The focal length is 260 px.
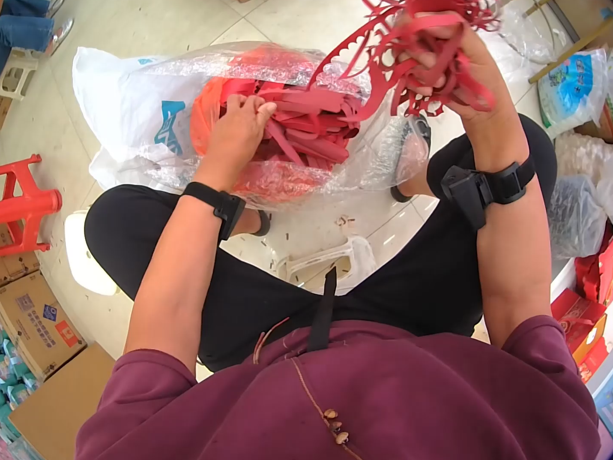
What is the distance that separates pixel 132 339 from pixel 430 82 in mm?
378

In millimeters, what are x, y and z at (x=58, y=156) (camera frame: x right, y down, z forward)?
(-1102, -325, 746)

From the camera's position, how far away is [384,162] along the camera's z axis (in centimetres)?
34.9

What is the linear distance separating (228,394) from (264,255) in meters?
0.614

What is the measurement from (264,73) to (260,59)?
1.31 inches

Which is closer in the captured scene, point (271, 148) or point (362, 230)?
point (271, 148)

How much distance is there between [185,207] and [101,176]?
0.264 m

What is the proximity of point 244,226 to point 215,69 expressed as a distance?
0.427 meters

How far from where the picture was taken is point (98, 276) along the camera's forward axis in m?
0.548

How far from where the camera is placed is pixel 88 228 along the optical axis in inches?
11.99

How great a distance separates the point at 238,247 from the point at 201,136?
1.321 ft

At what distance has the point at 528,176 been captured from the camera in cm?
18.9

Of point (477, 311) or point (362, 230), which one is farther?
point (362, 230)

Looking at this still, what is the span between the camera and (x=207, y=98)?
440 millimetres

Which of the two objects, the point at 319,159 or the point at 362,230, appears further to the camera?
the point at 362,230

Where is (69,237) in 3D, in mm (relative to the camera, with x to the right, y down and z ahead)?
(-684, 30, 533)

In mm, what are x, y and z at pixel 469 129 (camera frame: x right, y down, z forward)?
(170, -100, 219)

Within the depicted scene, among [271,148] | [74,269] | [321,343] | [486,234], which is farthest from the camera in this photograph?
[74,269]

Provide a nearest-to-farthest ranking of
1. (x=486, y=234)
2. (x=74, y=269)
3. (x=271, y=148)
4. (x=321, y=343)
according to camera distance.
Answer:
(x=486, y=234)
(x=321, y=343)
(x=271, y=148)
(x=74, y=269)

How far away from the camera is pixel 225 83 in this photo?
1.383ft

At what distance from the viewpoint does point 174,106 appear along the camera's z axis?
0.517 m

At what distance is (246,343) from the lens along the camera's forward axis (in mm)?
385

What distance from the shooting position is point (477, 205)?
9.22 inches
